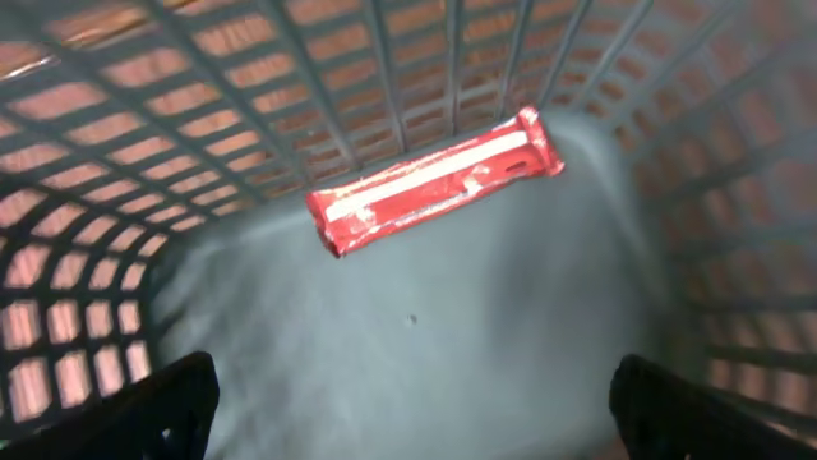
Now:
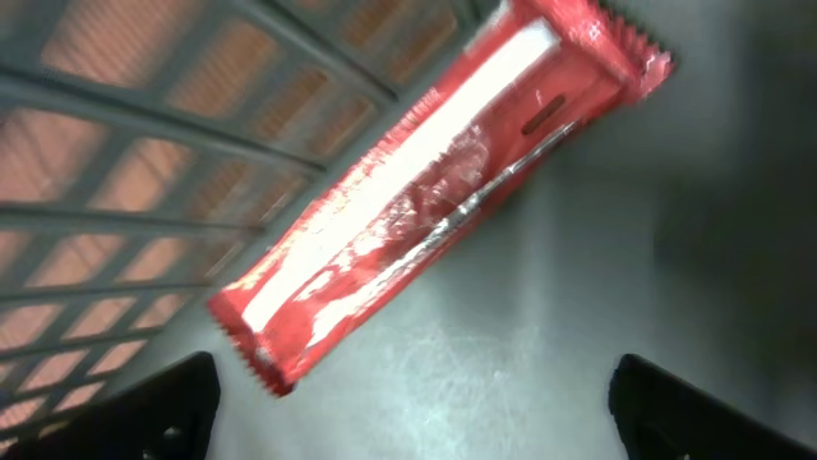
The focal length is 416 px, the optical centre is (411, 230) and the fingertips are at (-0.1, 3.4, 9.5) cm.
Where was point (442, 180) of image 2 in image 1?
[467, 176]
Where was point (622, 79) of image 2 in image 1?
[545, 165]
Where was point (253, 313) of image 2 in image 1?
[332, 210]
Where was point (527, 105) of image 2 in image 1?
[510, 160]
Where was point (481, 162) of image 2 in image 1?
[486, 175]
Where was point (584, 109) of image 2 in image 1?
[530, 170]
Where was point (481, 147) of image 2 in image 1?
[488, 169]
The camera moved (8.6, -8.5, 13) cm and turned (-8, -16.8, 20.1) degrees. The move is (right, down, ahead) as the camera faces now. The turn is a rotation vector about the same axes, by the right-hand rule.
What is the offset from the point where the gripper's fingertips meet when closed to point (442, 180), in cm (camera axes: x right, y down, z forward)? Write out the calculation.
In image 1: (467, 176)
Lens distortion: small
Corrected for the turn = (467, 176) rotated by (8, 16.8, -20.1) degrees = (565, 68)
Disparity in x = 565 - 442 = 123 px
Pixels from centre = 565 - 411 = 154 px
Depth = (focal length * move right - pixels from centre * move ahead) / disparity = (416 * 8.6 - 154 * 13) / 123 = (3577.6 - 2002) / 123 = 1575.6 / 123 = 12.8 cm
Right of the camera = (x - centre x) * depth / focal length = (442 - 411) * 12.8 / 416 = 1.0 cm
Down from the camera = (y - centre y) * depth / focal length = (180 - 230) * 12.8 / 416 = -1.5 cm
Offset = (right, down, depth) - fingertips = (1.0, -1.5, 12.8) - (-0.1, 3.4, 9.5) = (1.1, -4.9, 3.3) cm
Between the fingers? no
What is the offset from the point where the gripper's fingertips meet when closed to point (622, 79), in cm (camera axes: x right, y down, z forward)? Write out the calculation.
In image 1: (545, 165)
Lens distortion: small
Corrected for the turn = (545, 165) rotated by (8, 16.8, -20.1) degrees = (655, 15)
Disparity in y = 15 - 79 = -64 px
Pixels from centre = 15 - 230 = -215 px
Depth = (focal length * move down - pixels from centre * move ahead) / disparity = (416 * (-8.5) - (-215) * 13) / (-64) = (-3536 - (-2795)) / (-64) = -741 / (-64) = 11.6 cm
Right of the camera = (x - centre x) * depth / focal length = (622 - 411) * 11.6 / 416 = 5.9 cm
Down from the camera = (y - centre y) * depth / focal length = (79 - 230) * 11.6 / 416 = -4.2 cm
Offset = (right, down, depth) - fingertips = (5.9, -4.2, 11.6) - (-0.1, 3.4, 9.5) = (6.0, -7.6, 2.1) cm
Between the fingers? no
